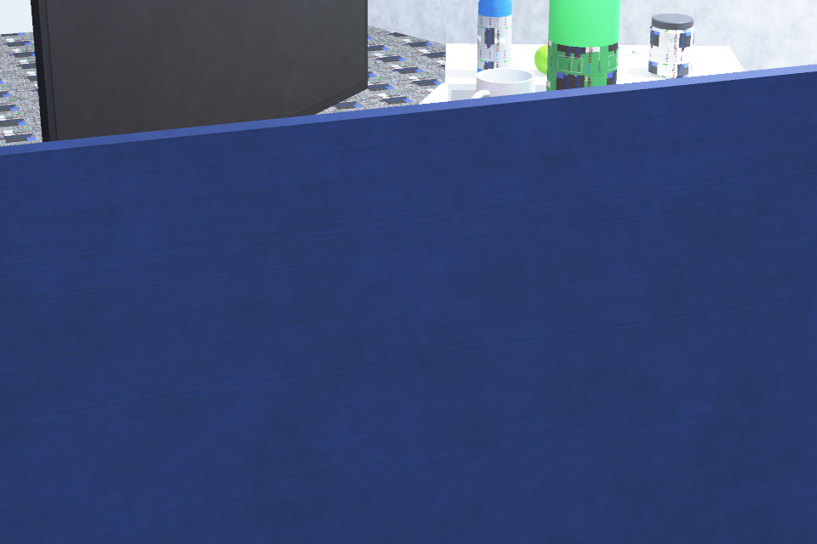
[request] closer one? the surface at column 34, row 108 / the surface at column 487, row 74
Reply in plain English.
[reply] The nearer one is the surface at column 487, row 74.
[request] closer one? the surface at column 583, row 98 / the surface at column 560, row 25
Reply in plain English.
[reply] The nearer one is the surface at column 583, row 98.
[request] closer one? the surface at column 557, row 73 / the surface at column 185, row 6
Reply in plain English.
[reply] The nearer one is the surface at column 185, row 6.
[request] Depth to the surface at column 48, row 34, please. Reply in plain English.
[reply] I'd estimate 1.31 meters.
